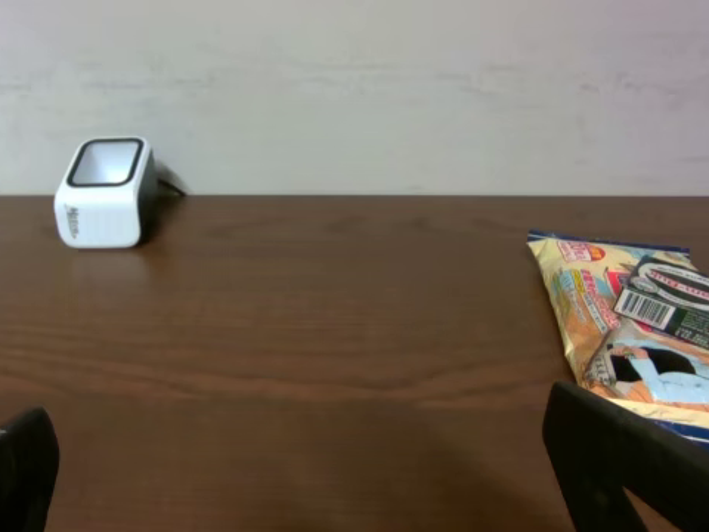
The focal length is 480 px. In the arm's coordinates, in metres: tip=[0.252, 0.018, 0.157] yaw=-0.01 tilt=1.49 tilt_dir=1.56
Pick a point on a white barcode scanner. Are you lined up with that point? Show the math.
White barcode scanner: at (107, 192)
Where the gripper would land if it went straight down: below the picture
Error right in the picture ≈ -0.187 m
Error up in the picture ≈ 0.393 m
Picture right, in the arm's axes = (cos(yaw), sin(yaw)) = (cos(-0.01), sin(-0.01)) = (1.000, -0.010)
Picture up, in the arm's axes = (-sin(yaw), cos(yaw)) = (0.010, 1.000)
Move = error right × picture right + error up × picture up = -0.187 × (1.000, -0.010) + 0.393 × (0.010, 1.000) = (-0.183, 0.395) m
Target = tip + move = (0.252, 0.018) + (-0.183, 0.395) = (0.069, 0.413) m
Length of the move = √((-0.183)² + 0.395²) = 0.435 m
Lined up (within 0.02 m)? 0.435 ≥ 0.02, so no
